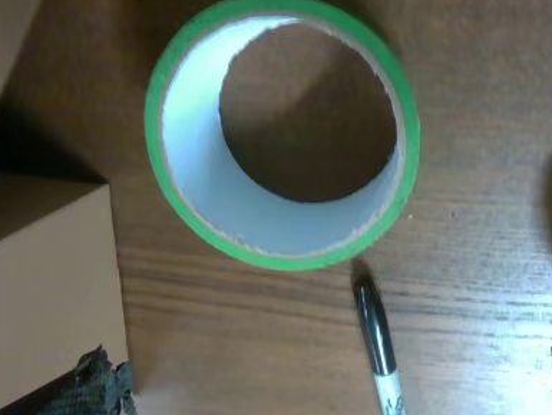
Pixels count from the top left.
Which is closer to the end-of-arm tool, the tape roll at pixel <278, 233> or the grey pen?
The tape roll

